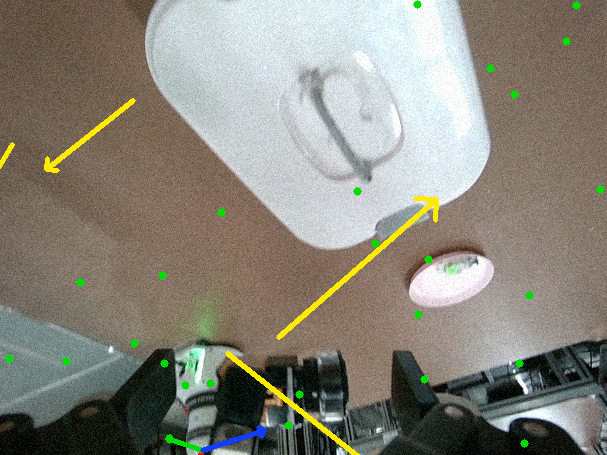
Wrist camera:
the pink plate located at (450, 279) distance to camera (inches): 31.4
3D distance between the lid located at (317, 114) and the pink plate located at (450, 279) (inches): 23.5
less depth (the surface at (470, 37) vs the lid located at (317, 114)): lid located at (317, 114)
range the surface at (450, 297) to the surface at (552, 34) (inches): 22.3
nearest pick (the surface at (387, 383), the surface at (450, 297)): surface at (450, 297)
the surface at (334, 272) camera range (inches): 29.9
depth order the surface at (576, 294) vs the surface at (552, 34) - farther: surface at (576, 294)
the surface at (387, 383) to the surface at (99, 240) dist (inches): 39.7
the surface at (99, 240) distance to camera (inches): 24.5
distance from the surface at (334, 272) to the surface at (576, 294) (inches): 26.2
